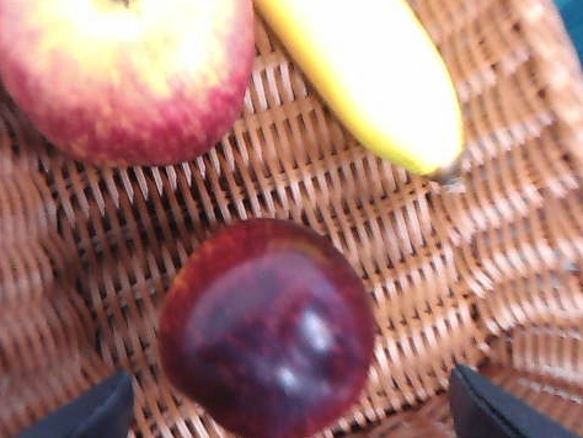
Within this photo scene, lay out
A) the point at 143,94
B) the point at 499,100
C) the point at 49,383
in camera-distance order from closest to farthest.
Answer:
the point at 143,94 → the point at 49,383 → the point at 499,100

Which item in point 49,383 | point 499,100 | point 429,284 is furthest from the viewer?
point 429,284

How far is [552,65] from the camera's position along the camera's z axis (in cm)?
16.6

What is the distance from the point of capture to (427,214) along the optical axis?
8.27 inches

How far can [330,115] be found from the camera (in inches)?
8.23

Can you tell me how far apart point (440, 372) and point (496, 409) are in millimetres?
109

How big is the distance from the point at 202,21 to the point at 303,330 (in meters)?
0.080

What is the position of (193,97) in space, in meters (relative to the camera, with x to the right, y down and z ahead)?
(-0.025, -0.031, 0.143)

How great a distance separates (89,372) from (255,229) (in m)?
0.076

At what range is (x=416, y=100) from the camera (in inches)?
6.74

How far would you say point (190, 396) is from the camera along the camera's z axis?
0.145m

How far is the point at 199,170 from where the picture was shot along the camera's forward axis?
19.9 cm

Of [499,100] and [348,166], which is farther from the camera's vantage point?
[348,166]

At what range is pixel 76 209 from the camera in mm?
191

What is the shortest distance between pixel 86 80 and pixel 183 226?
0.072m

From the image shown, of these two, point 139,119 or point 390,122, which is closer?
point 139,119

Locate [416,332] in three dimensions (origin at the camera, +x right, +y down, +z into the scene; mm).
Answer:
(46, 42, 203)

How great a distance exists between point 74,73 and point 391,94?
0.293 ft

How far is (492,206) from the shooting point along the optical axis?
0.622 feet

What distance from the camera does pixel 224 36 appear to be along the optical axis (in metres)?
0.144

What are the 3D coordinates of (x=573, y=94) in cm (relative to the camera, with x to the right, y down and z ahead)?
(8.2, -3.6, 16.5)

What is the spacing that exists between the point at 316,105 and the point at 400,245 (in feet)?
0.198

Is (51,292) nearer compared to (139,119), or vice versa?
(139,119)
